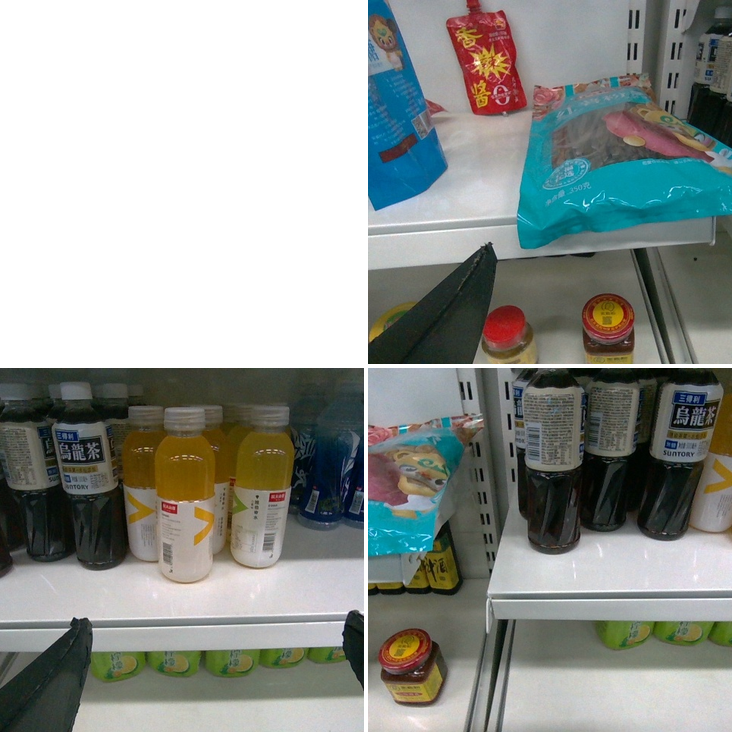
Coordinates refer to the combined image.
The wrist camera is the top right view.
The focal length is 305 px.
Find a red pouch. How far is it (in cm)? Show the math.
Pixel: (487, 65)
Edges: (460, 65), (515, 48)
Apparent size = √((515 − 460)² + (65 − 48)²) = 58 px
True size ≈ 9.2 cm
Distance = focal length × true size / apparent size = 305 × 9.2 / 58 = 48.4 cm
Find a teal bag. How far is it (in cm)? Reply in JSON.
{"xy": [629, 174], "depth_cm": 23.8}
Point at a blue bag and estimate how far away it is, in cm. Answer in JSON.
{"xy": [387, 114], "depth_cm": 25.6}
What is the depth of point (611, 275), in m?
0.618
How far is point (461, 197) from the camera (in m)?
0.283
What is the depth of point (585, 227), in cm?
22.7
